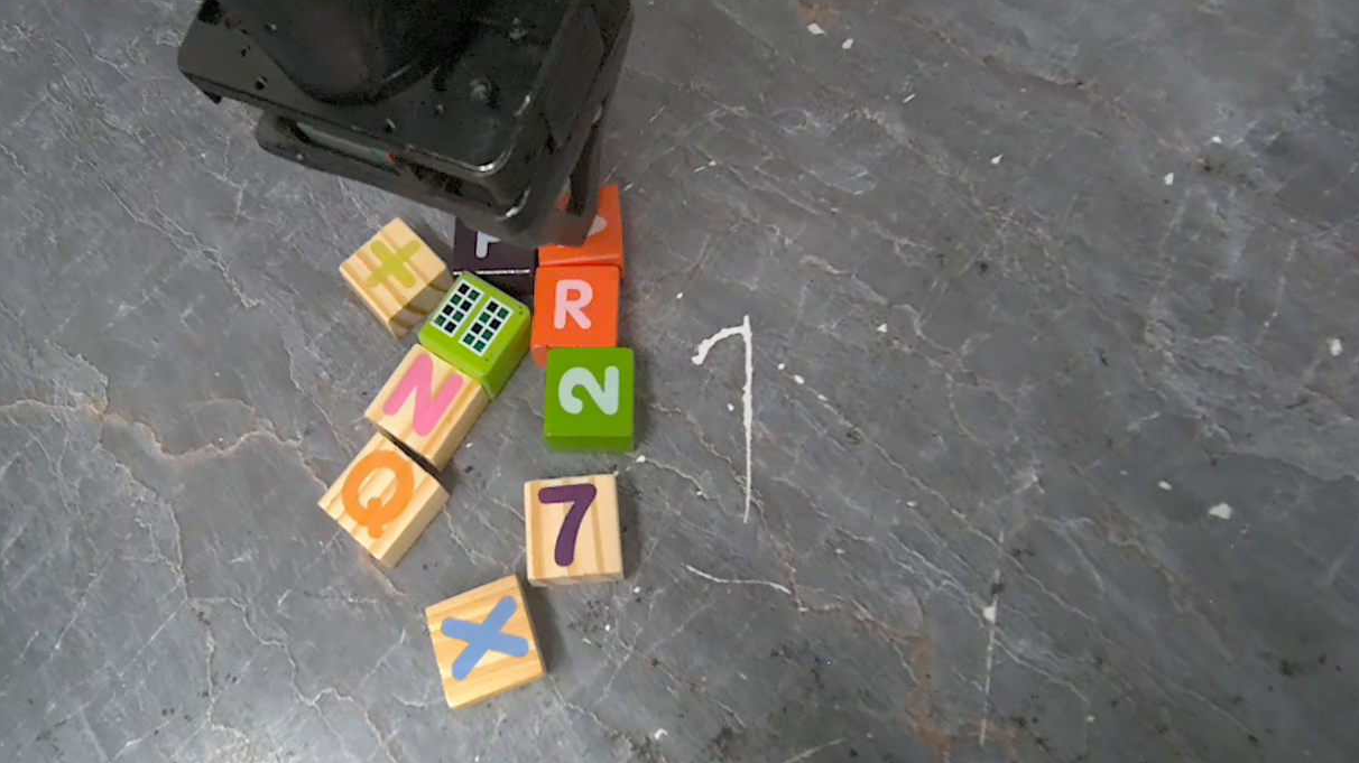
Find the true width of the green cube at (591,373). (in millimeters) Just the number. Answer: 29
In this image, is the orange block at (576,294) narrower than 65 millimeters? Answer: Yes.
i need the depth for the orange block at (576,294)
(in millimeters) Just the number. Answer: 259
